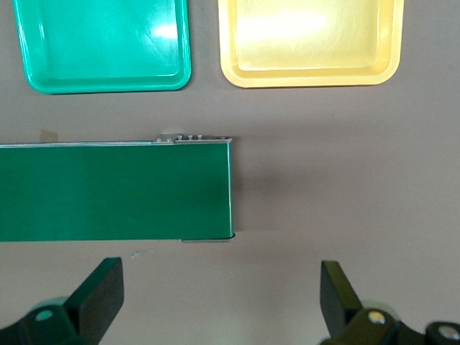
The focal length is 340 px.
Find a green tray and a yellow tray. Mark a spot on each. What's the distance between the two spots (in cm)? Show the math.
Green tray: at (100, 1), depth: about 50.6 cm
Yellow tray: at (311, 4), depth: about 50.4 cm
Difference in the image plane: about 31.8 cm
Depth difference = 50.6 - 50.4 = 0.2 cm
Straight-line distance = sqrt(difference in the image plane^2 + depth difference^2) = sqrt(31.8^2 + 0.2^2) = 31.8 cm
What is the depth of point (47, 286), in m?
0.617
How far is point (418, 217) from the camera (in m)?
0.581
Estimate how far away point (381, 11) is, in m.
0.499
